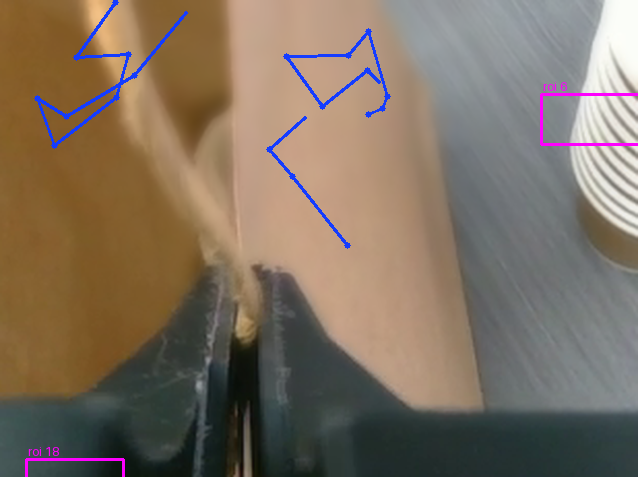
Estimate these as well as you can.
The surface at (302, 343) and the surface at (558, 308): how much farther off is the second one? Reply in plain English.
Around 33.4 centimetres, I think.

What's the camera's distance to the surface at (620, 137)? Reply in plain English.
The camera is 28.7 centimetres from the surface at (620, 137).

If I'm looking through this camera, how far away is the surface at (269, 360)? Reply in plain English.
I'd estimate 9.9 centimetres.

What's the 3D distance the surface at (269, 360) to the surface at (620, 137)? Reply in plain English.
My estimate is 22.4 centimetres.

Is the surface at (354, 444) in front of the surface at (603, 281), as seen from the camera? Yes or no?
yes

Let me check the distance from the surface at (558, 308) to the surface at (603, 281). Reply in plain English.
About 2.8 centimetres.

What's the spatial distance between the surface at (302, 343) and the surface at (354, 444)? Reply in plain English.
About 7.1 centimetres, straight-line.

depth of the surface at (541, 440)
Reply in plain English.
Approximately 3.5 centimetres.

